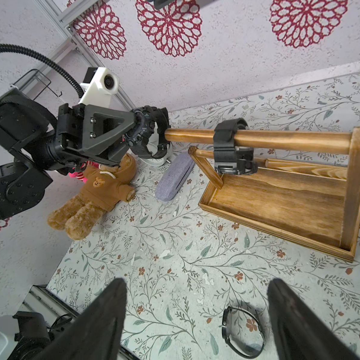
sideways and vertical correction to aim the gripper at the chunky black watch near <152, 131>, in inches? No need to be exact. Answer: 3 inches to the left / 1 inch up
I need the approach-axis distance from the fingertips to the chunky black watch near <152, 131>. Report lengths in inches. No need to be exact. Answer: 9 inches
